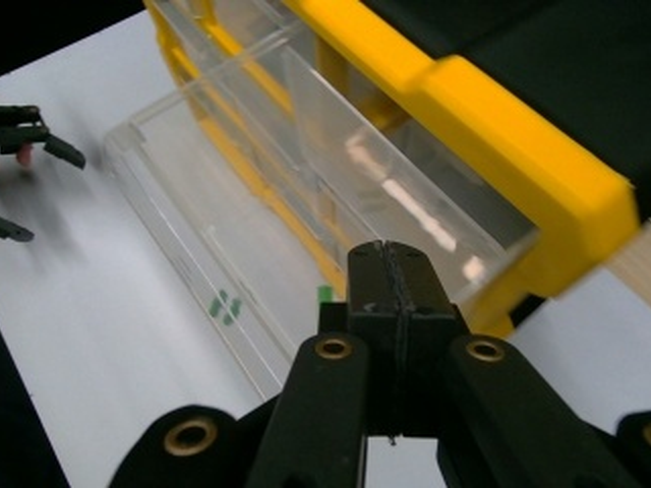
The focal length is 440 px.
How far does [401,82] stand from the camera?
0.445 feet

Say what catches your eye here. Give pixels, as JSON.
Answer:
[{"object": "open drawer", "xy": [245, 204]}]

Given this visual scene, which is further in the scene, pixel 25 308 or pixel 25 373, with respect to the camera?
pixel 25 308

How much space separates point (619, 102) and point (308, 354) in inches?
4.32

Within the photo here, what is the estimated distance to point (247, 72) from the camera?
16.8 centimetres

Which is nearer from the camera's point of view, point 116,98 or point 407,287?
point 407,287

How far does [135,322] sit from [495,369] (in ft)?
1.400

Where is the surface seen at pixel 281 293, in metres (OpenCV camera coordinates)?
(-0.042, 0.048, 0.432)

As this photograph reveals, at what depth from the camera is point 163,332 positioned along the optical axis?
1.405 feet

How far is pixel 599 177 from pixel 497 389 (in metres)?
0.072

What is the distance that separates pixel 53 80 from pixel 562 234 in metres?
0.662

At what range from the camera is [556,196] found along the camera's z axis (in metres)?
0.109

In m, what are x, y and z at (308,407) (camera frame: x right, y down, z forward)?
(-0.002, 0.022, 0.061)

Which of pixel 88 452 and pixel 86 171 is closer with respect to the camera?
pixel 88 452

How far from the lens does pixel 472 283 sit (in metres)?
0.123

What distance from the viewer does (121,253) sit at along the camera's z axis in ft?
1.539

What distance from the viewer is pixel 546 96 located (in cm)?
12.0

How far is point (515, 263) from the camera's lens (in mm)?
135
